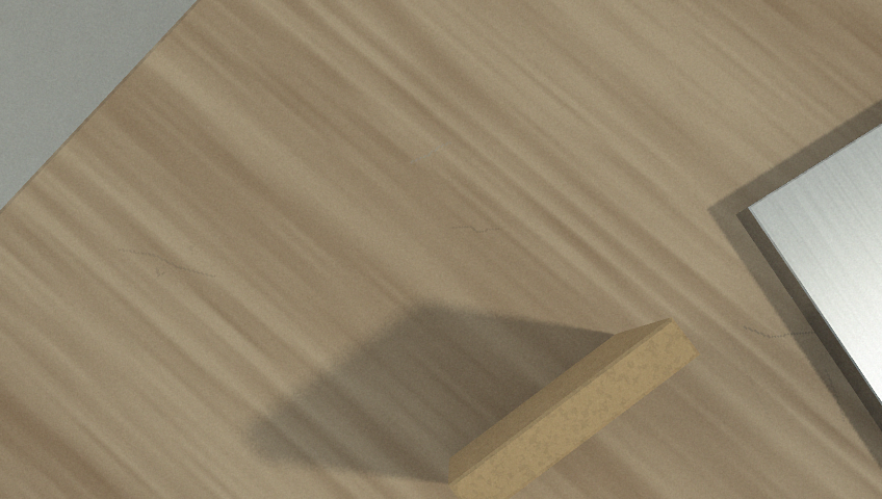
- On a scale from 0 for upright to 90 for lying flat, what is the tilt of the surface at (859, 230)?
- 90°
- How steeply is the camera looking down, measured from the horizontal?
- 82°
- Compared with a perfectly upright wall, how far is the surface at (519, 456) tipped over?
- 90°
